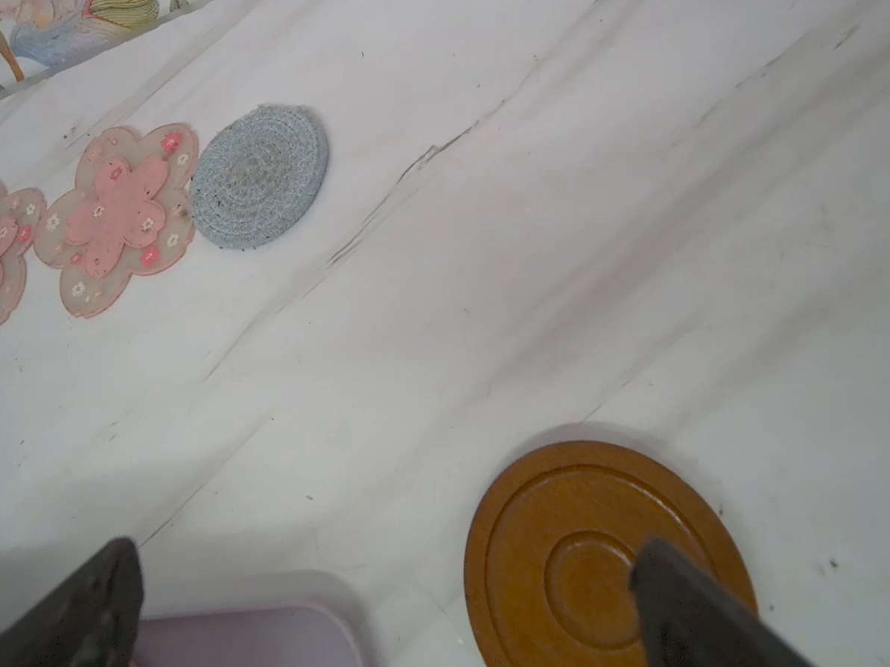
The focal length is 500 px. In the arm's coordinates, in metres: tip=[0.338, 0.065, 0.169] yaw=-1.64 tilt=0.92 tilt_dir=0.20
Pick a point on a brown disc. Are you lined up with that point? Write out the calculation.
Brown disc: pixel (550, 595)
Where the gripper would land if lowered vertically: (484, 535)
Offset right in the picture ≈ 0.026 m
Offset up in the picture ≈ -0.021 m
Picture right, in the arm's axes = (cos(yaw), sin(yaw)) = (cos(-1.64), sin(-1.64)) = (-0.069, -0.998)
Picture up, in the arm's axes = (-sin(yaw), cos(yaw)) = (0.998, -0.069)
Move = offset right * picture right + offset up * picture up = 0.026 * (-0.069, -0.998) + (-0.021) * (0.998, -0.069) = (-0.023, -0.024) m
Target = tip + move = (0.338, 0.065) + (-0.023, -0.024) = (0.315, 0.041) m
Length of the move = sqrt((-0.023)^2 + (-0.024)^2) = 0.033 m
Lined up (within 0.02 m)? 0.033 >= 0.02, so no
